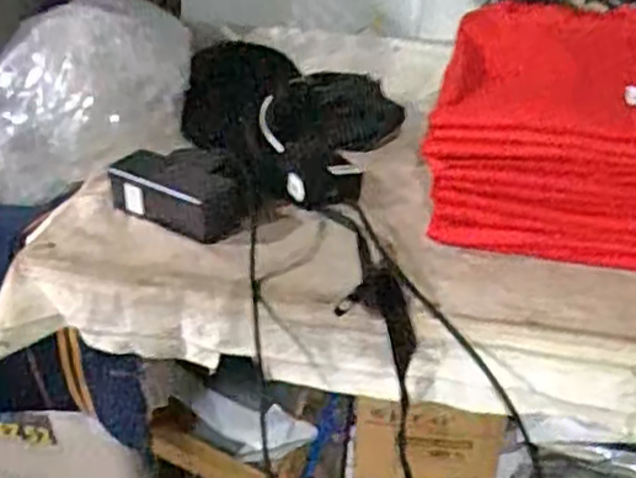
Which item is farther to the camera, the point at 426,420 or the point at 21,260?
the point at 426,420

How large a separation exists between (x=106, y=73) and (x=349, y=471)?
695 millimetres

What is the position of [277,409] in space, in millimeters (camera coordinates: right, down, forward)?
(-66, 279, 1276)

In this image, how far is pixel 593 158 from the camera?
680mm

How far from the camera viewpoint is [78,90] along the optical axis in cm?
78.6

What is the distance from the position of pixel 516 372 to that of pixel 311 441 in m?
0.609

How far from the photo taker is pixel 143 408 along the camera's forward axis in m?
0.837

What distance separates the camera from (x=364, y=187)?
0.851 metres

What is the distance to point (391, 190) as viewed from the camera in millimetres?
860

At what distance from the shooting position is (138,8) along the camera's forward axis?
78.7cm

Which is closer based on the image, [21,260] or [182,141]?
[21,260]

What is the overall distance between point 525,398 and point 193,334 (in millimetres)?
307

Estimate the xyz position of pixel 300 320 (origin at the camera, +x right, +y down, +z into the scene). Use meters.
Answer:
(-0.015, 0.071, 0.681)

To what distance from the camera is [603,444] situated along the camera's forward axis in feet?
3.415

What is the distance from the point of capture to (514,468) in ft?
3.978

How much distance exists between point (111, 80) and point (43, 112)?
0.249 feet

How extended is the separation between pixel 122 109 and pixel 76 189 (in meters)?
0.104

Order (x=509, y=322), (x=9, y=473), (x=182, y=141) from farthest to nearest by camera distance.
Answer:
(x=9, y=473), (x=182, y=141), (x=509, y=322)

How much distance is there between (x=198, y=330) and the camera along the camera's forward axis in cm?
72.6

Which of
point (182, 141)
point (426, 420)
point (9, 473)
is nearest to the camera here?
point (182, 141)

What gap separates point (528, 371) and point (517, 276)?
0.349 feet

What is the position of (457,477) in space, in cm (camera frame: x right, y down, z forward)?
(19.2, 33.0, 106.9)

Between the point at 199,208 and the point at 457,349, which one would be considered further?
the point at 199,208
